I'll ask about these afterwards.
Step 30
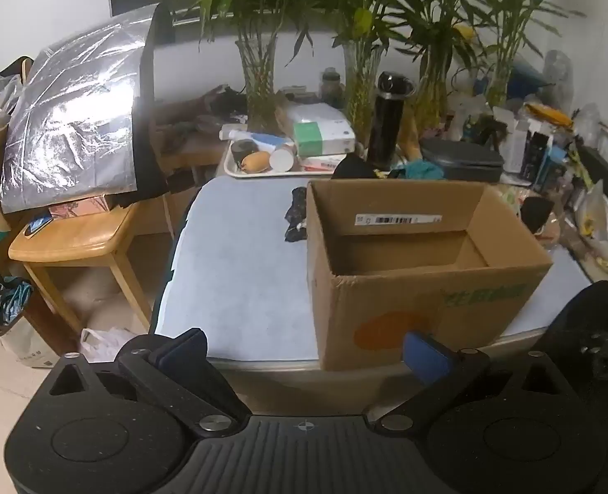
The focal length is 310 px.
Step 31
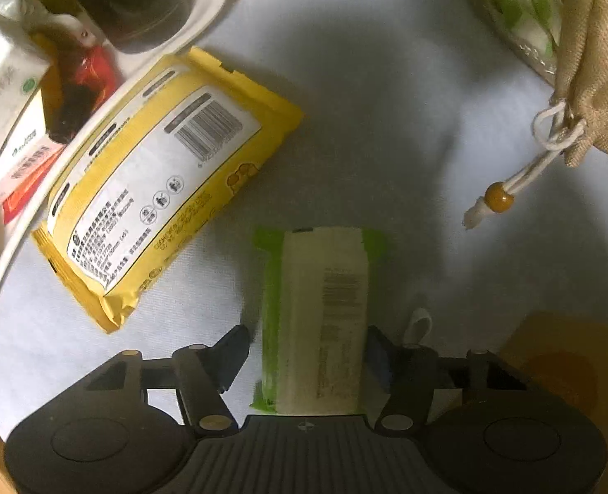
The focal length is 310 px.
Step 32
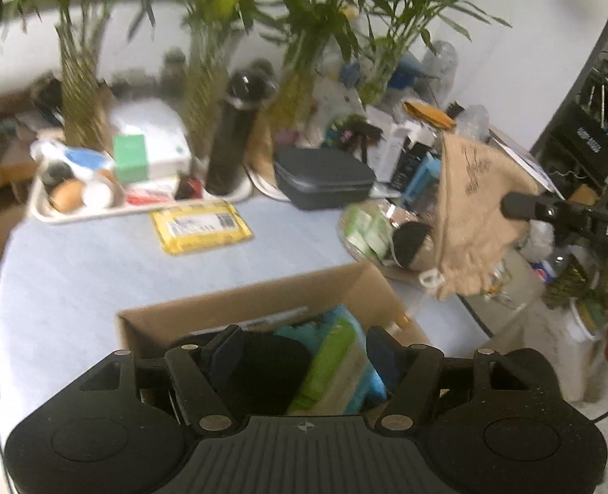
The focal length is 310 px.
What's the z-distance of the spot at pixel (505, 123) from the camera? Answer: about 1066 mm
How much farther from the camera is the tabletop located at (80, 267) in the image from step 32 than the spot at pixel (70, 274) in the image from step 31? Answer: 234 mm
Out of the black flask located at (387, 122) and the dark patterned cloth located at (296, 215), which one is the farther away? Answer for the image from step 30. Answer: the black flask
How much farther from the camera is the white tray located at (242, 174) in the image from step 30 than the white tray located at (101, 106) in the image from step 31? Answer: 527 mm
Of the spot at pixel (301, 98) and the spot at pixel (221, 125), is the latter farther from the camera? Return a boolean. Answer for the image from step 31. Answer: false
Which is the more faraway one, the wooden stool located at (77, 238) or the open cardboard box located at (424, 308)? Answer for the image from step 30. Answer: the wooden stool
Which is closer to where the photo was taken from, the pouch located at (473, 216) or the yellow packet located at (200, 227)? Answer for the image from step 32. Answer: the pouch
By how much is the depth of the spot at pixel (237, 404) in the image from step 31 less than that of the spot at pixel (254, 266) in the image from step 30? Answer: 329 mm
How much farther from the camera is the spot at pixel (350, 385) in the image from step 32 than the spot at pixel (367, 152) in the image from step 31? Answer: 54 mm
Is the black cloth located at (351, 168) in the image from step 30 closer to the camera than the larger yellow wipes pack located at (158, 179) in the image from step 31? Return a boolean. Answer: false
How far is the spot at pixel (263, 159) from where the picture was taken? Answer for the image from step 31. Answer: about 137 mm
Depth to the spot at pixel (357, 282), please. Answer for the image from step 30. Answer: about 245 mm
